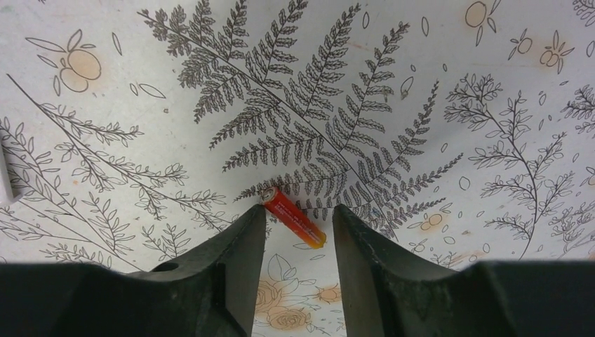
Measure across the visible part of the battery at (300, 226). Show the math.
True size ≈ 4.1 cm
Edge pixels: (264, 191), (322, 247)
Apparent size = √((322 - 264)² + (247 - 191)²) = 81 px
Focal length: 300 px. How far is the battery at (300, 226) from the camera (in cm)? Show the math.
Depth = focal length × true size / apparent size = 300 × 4.1 / 81 = 15.2 cm
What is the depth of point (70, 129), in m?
0.115
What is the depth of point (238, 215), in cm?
15.1
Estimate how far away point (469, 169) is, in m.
0.153
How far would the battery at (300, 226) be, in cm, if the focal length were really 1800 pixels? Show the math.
Depth = focal length × true size / apparent size = 1800 × 4.1 / 81 = 91.1 cm
